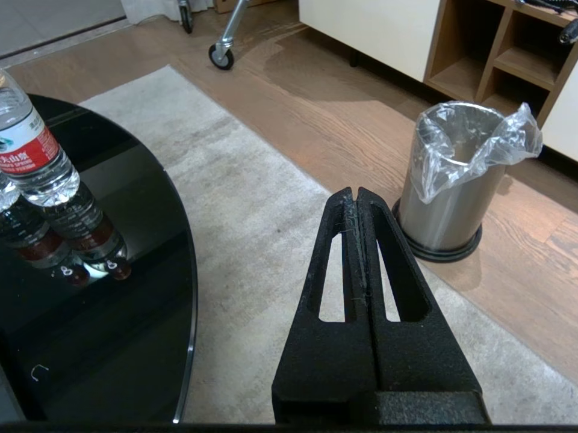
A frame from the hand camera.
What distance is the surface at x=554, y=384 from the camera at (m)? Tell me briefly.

About 0.72 meters from the camera.

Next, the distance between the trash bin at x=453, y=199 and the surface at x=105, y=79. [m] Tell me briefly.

Roughly 1.41 meters in a straight line.

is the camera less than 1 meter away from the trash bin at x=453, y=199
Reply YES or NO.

YES

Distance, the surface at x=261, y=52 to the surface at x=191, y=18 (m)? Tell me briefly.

About 0.39 meters.

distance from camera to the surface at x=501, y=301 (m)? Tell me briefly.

About 0.84 meters from the camera.

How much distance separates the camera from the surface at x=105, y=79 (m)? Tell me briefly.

That's 1.58 meters.

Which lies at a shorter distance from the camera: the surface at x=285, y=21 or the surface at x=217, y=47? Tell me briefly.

The closer one is the surface at x=217, y=47.

